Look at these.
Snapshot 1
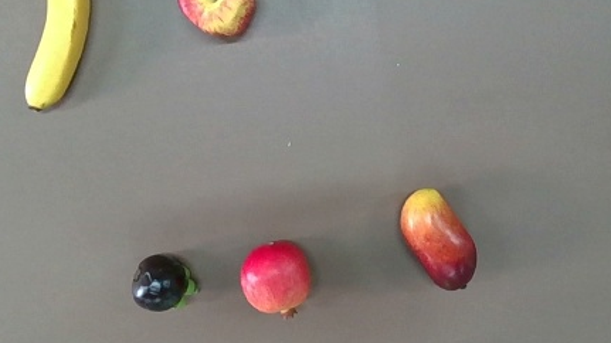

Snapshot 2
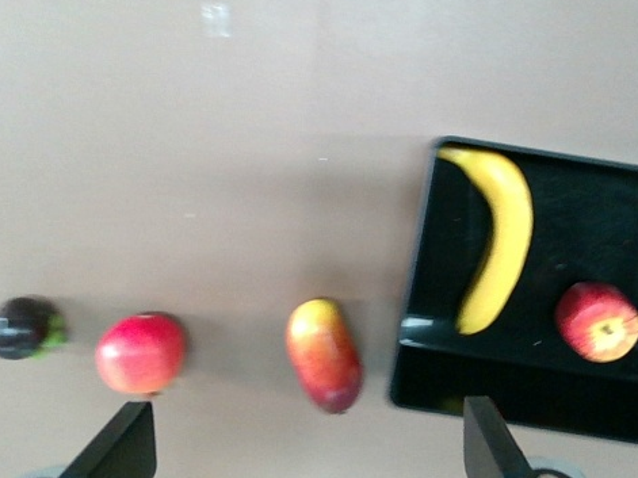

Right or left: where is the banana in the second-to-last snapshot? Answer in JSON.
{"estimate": "left"}

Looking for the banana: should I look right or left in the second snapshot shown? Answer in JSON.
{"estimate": "right"}

